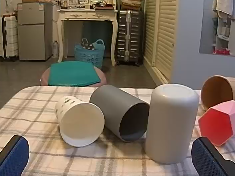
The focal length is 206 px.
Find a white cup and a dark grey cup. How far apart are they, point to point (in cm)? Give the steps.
White cup: at (79, 122), depth ~ 30.0 cm
Dark grey cup: at (120, 116), depth ~ 29.8 cm
Gap across the image ~ 6.3 cm
Depth gap = 30.0 - 29.8 = 0.2 cm
Straight-line distance = sqrt(gap across the image**2 + depth gap**2) = sqrt(6.3**2 + 0.2**2) = 6.3 cm
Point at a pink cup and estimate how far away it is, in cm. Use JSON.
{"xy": [219, 122], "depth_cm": 29.7}
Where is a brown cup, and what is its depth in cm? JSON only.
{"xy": [222, 91], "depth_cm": 44.1}
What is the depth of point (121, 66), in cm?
261.0
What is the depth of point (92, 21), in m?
2.69
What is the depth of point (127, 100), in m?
0.32
